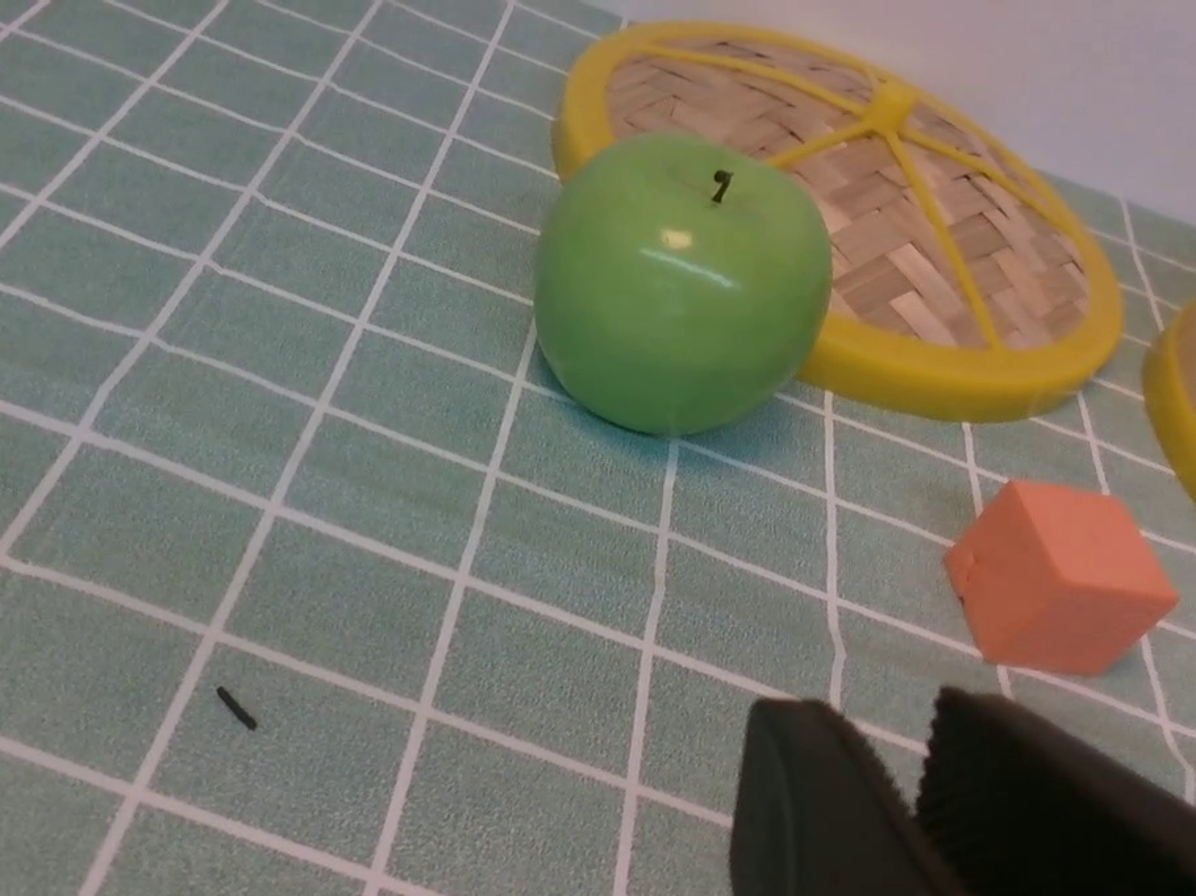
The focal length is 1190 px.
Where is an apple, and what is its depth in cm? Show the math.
Position in the image: (682, 282)
Opposite edges: (622, 428), (731, 150)
Size in the image = sqrt((731 - 622)**2 + (428 - 150)**2) = 299 px
Actual size ~ 7.8 cm
Distance = focal length * actual size / size in the image = 1190 * 7.8 / 299 = 31.0 cm
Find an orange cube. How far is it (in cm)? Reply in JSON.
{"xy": [1057, 594], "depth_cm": 29.3}
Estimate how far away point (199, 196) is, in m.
0.355
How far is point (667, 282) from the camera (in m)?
0.291
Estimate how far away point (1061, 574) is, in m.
0.291
